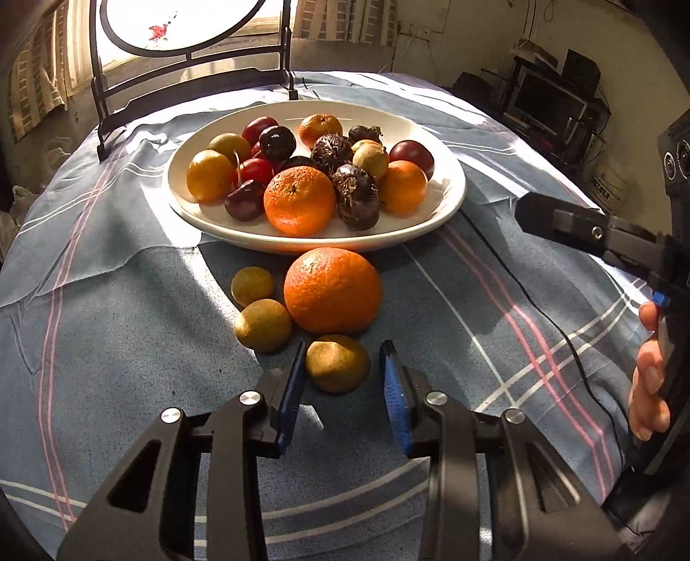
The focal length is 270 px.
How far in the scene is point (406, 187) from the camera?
170 millimetres

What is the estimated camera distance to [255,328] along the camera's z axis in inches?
4.47

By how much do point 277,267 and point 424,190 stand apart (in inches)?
4.54

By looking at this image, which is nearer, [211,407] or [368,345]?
[211,407]

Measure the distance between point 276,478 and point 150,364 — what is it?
0.293ft

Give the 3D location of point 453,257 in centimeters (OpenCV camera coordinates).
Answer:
(8.0, -1.9, 18.0)

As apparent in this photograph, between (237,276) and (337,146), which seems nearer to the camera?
(237,276)

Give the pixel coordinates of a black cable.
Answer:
[560, 330]

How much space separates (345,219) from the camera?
16.0 centimetres

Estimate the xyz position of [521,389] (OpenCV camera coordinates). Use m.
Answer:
(0.106, 0.062, 0.121)

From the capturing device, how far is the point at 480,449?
6.2 cm

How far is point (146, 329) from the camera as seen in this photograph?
12.4 cm

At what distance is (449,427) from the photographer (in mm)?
64

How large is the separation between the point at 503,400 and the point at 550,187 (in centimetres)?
36.3

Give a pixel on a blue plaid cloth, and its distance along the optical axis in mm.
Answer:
(130,345), 115 mm

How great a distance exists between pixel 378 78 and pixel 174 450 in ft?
2.645

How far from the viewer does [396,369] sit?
0.097 metres

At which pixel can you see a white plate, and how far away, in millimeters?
(449, 203), 170 millimeters

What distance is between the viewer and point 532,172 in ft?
1.036

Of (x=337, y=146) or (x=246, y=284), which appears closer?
(x=246, y=284)
